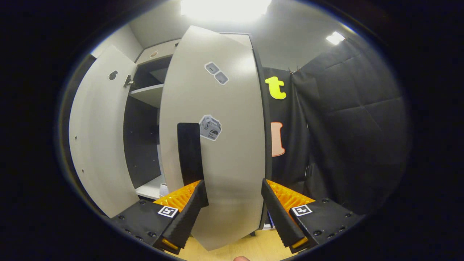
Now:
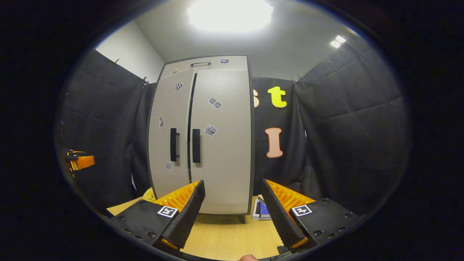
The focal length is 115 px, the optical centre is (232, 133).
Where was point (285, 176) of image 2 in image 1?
[287, 175]
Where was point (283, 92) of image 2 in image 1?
[282, 83]
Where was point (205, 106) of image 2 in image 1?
[193, 91]
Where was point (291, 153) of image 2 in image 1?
[293, 150]
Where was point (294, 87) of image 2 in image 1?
[292, 77]
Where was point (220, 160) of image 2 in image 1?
[222, 175]
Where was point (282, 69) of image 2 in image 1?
[279, 59]
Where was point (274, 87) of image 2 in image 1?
[272, 77]
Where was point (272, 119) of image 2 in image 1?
[273, 111]
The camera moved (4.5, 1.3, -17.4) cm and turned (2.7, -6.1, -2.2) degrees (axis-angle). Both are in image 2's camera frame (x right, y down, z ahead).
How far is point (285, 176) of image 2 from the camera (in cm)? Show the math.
Match in image 1: (287, 175)
Lens distortion: too large to triangulate
Depth ≈ 96.7 cm
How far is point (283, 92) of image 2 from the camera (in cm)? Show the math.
Match in image 1: (282, 83)
Lens distortion: too large to triangulate
Depth ≈ 110.7 cm
